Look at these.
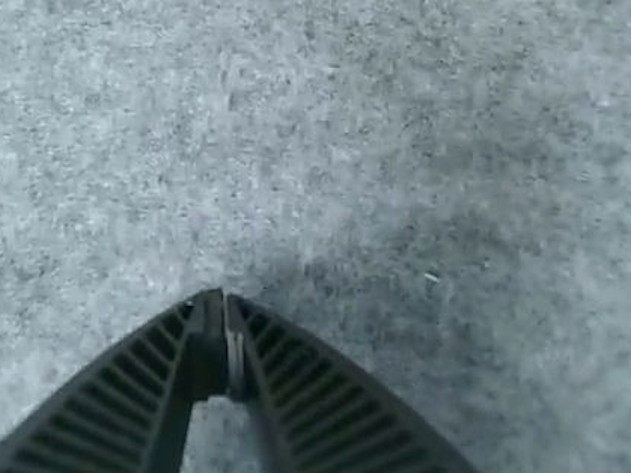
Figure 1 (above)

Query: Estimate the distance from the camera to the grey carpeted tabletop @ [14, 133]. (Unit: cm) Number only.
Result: 17.1
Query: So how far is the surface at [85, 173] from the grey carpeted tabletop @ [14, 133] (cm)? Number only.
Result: 2.2
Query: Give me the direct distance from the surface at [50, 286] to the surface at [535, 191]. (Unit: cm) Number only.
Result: 12.2
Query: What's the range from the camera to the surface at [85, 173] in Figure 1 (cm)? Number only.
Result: 17.0
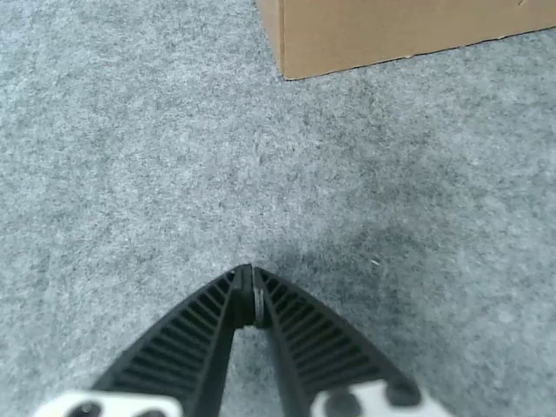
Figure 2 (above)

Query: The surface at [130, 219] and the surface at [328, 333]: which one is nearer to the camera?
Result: surface at [328, 333]
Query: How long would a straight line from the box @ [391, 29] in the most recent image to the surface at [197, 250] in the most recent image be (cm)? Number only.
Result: 13.3
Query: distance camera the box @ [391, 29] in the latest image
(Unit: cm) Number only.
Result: 18.1
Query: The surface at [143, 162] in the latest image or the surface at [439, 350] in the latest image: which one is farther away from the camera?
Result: surface at [143, 162] in the latest image
